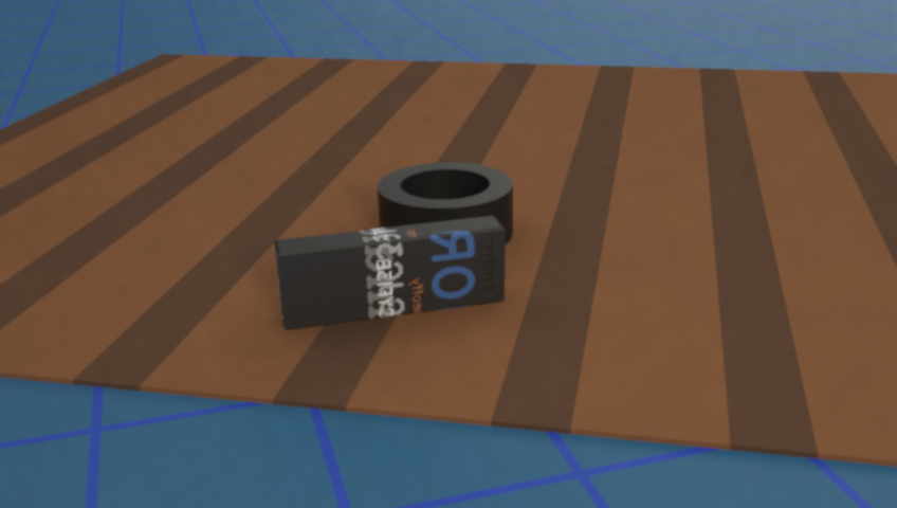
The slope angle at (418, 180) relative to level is 90°.
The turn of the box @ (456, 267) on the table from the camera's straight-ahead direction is 76°.
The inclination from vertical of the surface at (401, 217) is 0°.
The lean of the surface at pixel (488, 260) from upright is 0°.
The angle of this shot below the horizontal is 24°.
